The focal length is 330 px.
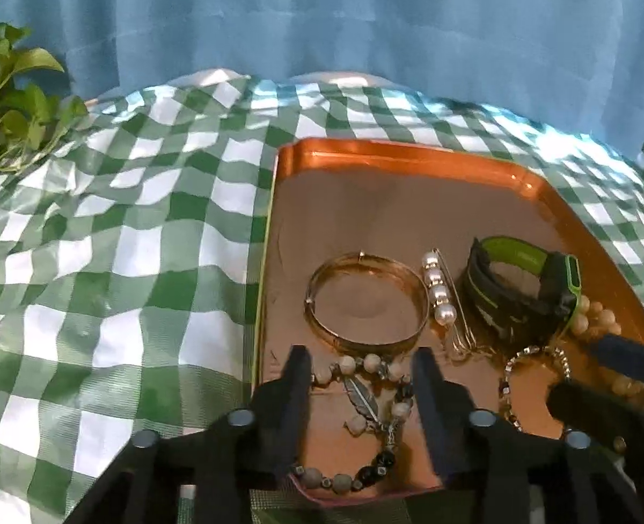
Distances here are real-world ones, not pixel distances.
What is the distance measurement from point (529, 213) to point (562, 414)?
209mm

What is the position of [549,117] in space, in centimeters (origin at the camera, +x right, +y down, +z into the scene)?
(33.5, -22.3, 37.6)

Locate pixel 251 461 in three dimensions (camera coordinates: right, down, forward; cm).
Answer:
(-1.8, 4.6, 6.6)

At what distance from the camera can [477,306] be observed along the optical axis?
168mm

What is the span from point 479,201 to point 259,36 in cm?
34.0

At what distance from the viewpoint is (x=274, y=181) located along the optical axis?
0.706ft

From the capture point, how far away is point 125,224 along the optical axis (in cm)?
18.7

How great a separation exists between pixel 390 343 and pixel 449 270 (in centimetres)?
7.6

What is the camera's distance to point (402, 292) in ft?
0.59

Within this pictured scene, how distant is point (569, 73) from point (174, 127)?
20.79 inches

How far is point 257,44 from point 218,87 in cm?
8.0

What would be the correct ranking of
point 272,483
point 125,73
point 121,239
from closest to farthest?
point 272,483 → point 121,239 → point 125,73

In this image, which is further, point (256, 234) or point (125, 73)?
point (125, 73)

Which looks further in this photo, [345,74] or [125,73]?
[345,74]

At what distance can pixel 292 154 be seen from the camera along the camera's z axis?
264mm

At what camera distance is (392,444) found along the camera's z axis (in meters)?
0.12

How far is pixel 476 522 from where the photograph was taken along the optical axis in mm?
42

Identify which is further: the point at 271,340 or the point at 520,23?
the point at 520,23

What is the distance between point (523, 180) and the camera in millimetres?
280

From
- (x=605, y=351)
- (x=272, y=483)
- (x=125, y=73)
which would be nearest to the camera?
(x=272, y=483)

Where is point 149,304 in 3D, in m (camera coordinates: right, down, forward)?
(-0.090, 0.022, 0.155)

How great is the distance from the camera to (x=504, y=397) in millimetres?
132

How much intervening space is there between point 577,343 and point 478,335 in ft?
0.24
